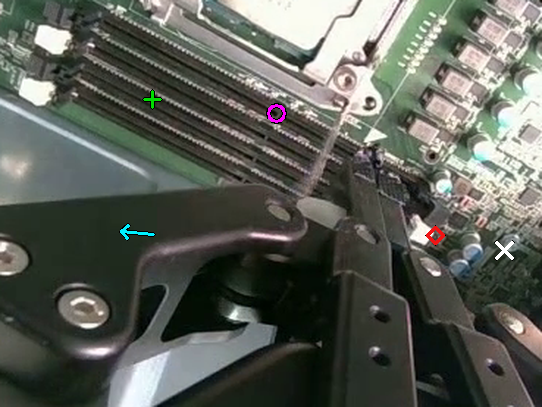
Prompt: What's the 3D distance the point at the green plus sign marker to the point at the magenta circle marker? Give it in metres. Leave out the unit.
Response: 0.046

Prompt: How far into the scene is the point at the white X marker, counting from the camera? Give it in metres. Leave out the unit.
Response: 0.236

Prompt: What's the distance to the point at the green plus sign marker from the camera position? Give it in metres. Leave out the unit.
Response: 0.221

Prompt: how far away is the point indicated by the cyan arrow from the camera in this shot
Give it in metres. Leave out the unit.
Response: 0.088

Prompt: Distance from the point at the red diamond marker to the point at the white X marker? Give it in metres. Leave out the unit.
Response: 0.030

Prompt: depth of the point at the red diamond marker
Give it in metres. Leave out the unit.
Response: 0.236

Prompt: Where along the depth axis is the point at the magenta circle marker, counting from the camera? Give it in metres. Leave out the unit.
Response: 0.217

